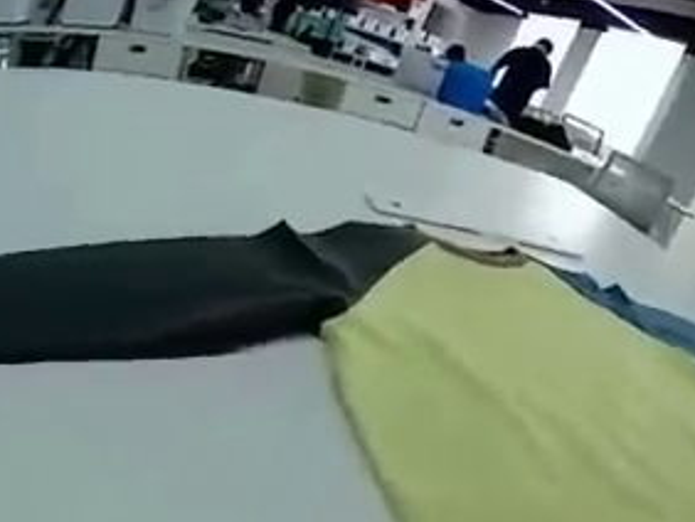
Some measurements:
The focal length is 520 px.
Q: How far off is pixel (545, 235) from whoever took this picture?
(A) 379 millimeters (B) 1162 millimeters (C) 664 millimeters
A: C
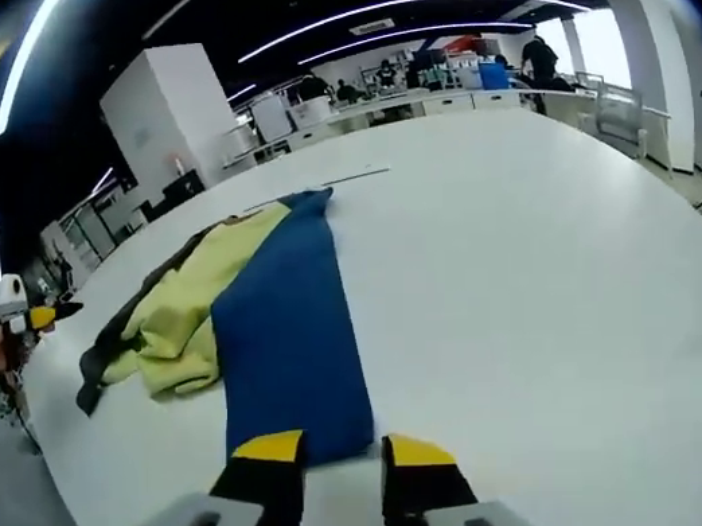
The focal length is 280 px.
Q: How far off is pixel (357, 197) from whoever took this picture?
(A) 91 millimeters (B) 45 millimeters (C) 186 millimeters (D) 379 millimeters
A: D
